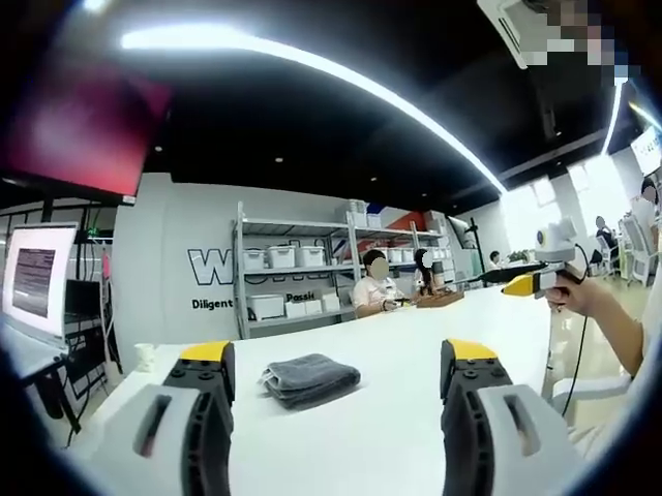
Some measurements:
Query: Camera-to-pixel (475, 236) range? No need to be exact.
Result: About 2.0 meters.
Query: Let me check the distance from pixel (192, 366) to pixel (313, 273). No need to be exact.
Result: About 3.3 meters.
Query: From this vantage point, how far off is pixel (204, 251)? No need to be exact.
Result: About 2.5 meters.
Query: whats closer to the camera pixel (192, 366) or pixel (313, 273)
Result: Pixel (192, 366).
